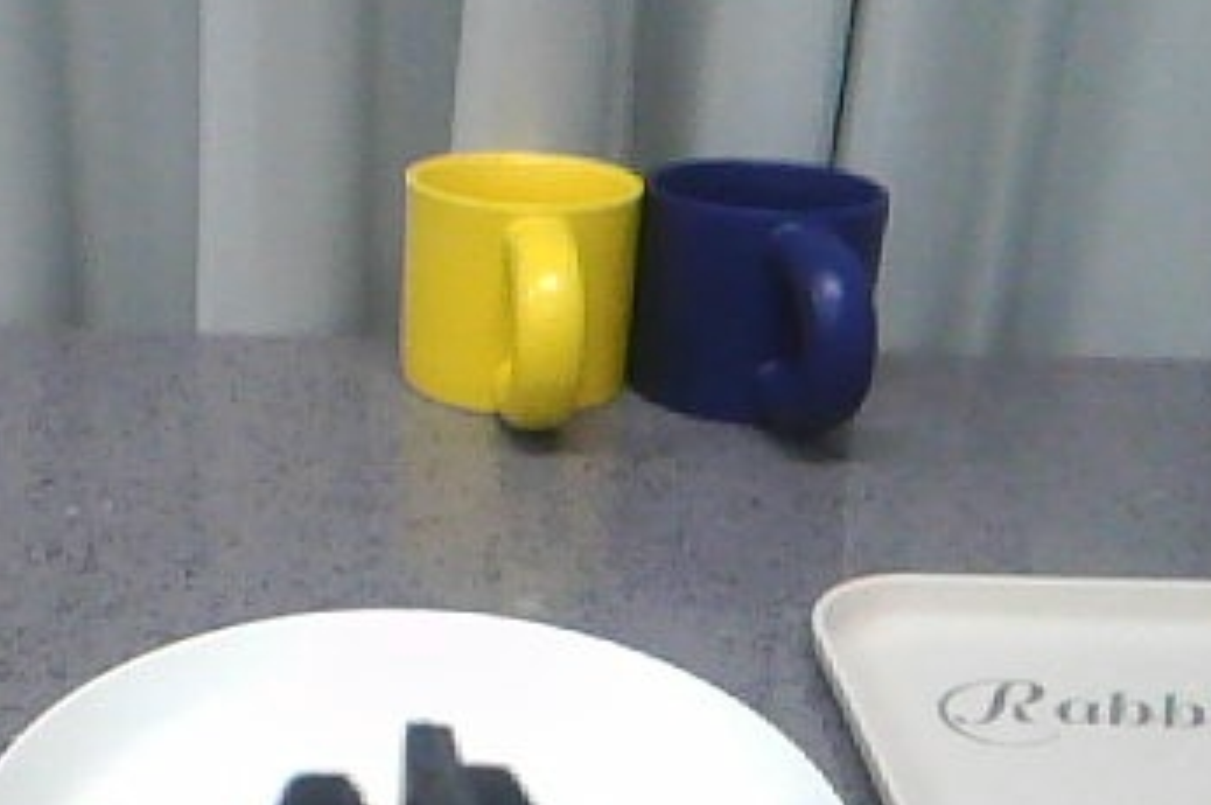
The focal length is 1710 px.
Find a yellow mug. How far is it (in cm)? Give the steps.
Position in the image: (516, 236)
Opposite edges: (403, 285), (630, 294)
Apparent size = √((630 - 403)² + (294 - 285)²) = 227 px
Real size ≈ 8.4 cm
Depth = focal length × real size / apparent size = 1710 × 8.4 / 227 = 63.3 cm
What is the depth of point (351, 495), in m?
0.566
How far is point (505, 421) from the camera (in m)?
0.627
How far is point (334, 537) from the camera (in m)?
0.535
